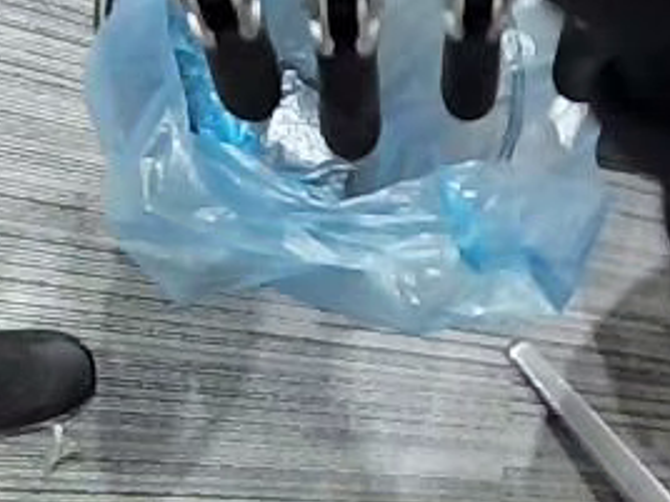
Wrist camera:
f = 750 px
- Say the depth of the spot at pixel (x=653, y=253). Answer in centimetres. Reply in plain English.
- From the lens, the spot at pixel (x=653, y=253) is about 72.4 cm away.
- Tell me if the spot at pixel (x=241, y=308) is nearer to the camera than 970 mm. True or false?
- true
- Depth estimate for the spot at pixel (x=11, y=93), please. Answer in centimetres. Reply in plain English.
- Measured from the camera, the spot at pixel (x=11, y=93) is 55.8 cm away.
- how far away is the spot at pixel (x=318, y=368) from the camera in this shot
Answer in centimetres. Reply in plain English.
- Looking through the camera, the spot at pixel (x=318, y=368) is about 61.4 cm away.
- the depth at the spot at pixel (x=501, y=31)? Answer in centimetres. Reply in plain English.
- Along the camera's viewing axis, the spot at pixel (x=501, y=31) is 16.1 cm out.
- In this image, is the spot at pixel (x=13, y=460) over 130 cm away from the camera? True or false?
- false
